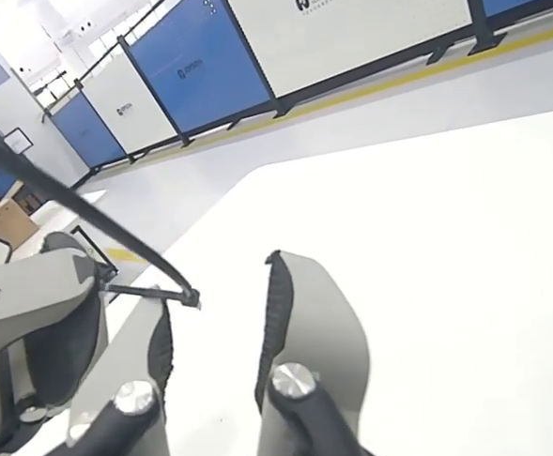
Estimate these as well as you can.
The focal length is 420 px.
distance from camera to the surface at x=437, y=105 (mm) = 2183
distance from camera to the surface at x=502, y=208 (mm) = 354
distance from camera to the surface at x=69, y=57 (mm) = 5344
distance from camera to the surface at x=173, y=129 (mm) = 4248
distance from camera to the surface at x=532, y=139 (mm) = 408
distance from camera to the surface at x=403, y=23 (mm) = 2610
